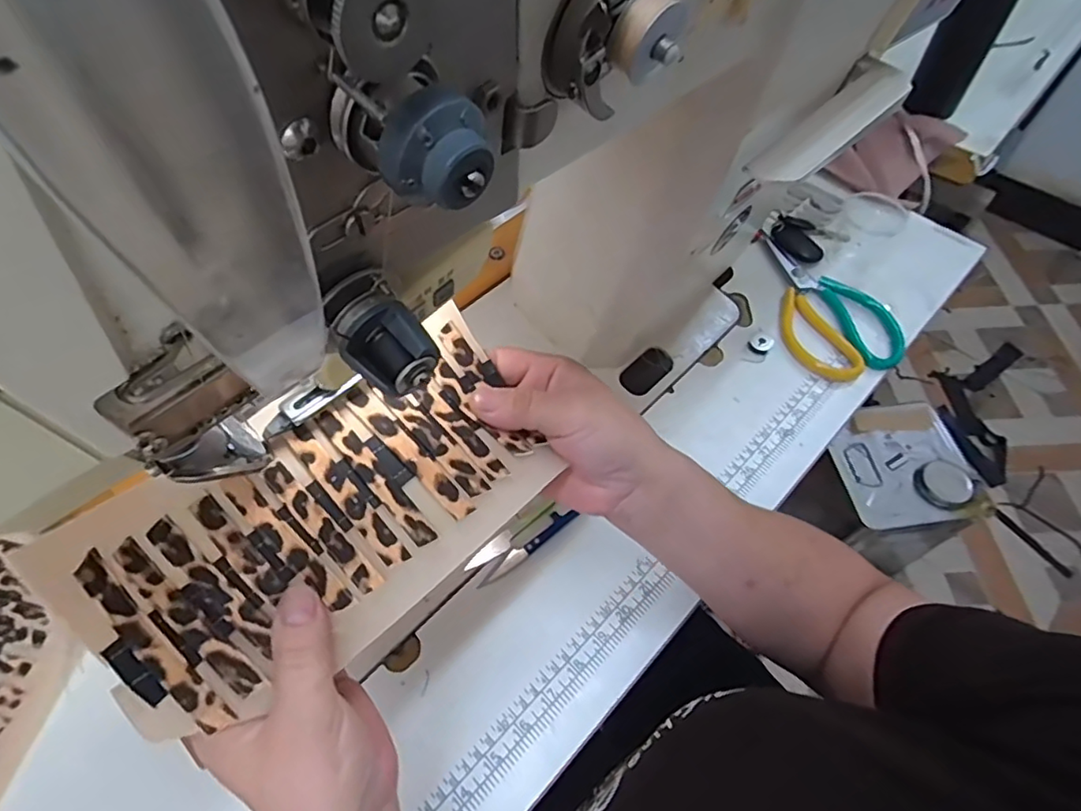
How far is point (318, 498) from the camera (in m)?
0.25
